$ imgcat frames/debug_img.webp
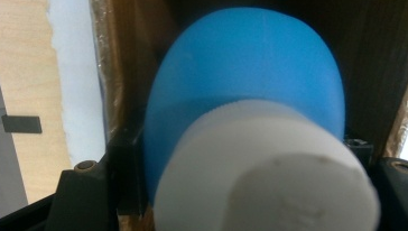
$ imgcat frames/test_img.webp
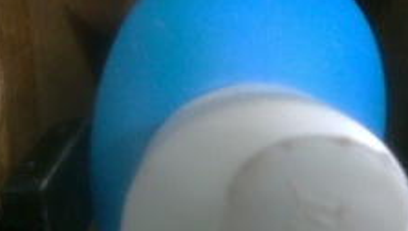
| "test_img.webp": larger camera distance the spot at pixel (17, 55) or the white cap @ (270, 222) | the spot at pixel (17, 55) |
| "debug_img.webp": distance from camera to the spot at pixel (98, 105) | 10.1in |
